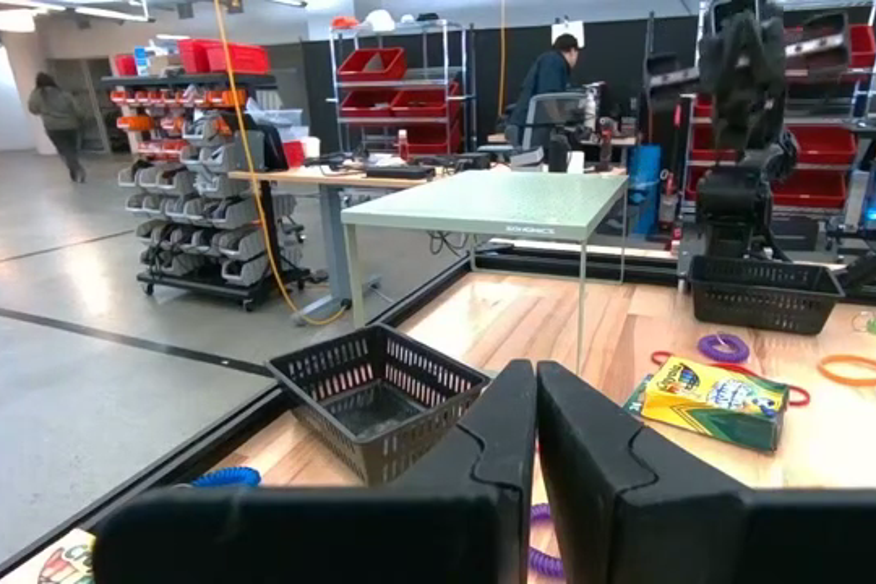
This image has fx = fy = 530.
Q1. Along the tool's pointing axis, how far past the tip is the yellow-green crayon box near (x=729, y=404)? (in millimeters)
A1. 253 millimeters

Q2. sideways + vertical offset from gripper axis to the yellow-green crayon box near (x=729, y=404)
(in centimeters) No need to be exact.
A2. 17 centimeters right, then 16 centimeters down

